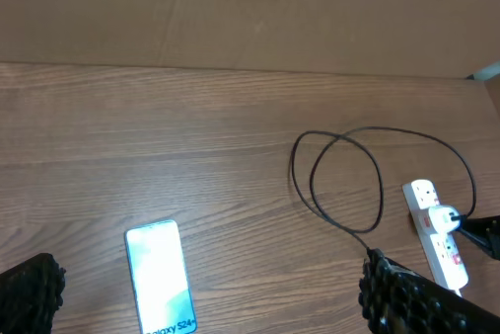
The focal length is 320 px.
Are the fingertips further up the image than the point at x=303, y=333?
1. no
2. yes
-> 2. yes
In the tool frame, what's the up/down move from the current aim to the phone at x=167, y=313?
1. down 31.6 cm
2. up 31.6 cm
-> 1. down 31.6 cm
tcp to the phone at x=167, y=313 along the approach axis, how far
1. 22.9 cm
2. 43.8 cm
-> 1. 22.9 cm
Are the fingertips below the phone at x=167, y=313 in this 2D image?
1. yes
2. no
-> 2. no
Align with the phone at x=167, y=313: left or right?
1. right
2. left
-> 2. left
